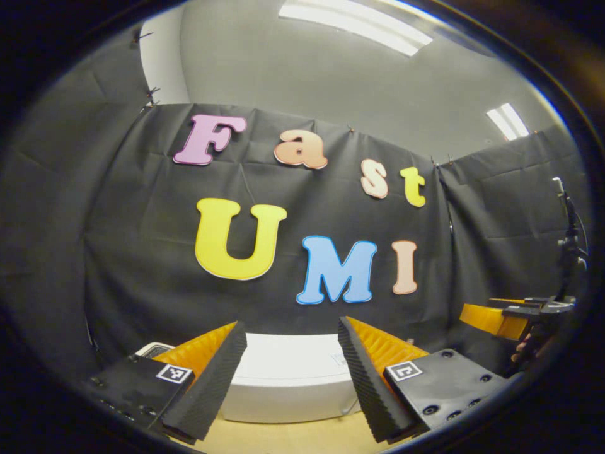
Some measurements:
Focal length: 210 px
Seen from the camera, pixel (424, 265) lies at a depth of 95.9 cm.
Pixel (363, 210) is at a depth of 93.6 cm.
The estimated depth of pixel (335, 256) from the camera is 83.2 cm.
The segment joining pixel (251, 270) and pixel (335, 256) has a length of 35.2 cm.
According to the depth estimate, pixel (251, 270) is 70.0 cm from the camera.
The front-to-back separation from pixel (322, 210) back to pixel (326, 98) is 100.6 cm.
